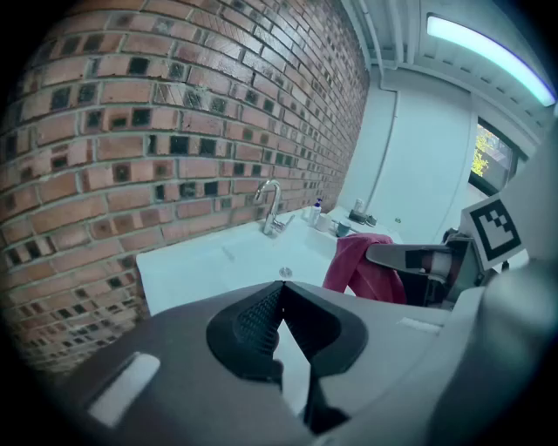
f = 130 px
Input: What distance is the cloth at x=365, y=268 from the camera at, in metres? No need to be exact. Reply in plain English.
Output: The distance between the camera and the cloth at x=365, y=268 comes out to 0.15 m.
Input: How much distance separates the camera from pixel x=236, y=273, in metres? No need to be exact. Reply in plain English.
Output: Relative to the camera, pixel x=236, y=273 sits at a depth of 0.38 m.
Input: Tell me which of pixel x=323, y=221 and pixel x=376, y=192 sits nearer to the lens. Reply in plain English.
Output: Weighing pixel x=323, y=221 against pixel x=376, y=192 for camera distance, the nearer is pixel x=323, y=221.
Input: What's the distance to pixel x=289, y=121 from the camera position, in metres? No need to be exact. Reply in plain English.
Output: Pixel x=289, y=121 has a depth from the camera of 0.47 m.
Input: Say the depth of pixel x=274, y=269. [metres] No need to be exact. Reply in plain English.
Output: From the viewpoint of this photo, pixel x=274, y=269 is 0.46 m away.
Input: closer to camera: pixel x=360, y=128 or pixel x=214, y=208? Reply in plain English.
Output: Between pixel x=214, y=208 and pixel x=360, y=128, the nearer to the camera turns out to be pixel x=214, y=208.
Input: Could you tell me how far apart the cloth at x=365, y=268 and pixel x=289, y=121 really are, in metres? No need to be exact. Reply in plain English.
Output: Measured in 3D, the distance from the cloth at x=365, y=268 to pixel x=289, y=121 is 0.58 m.
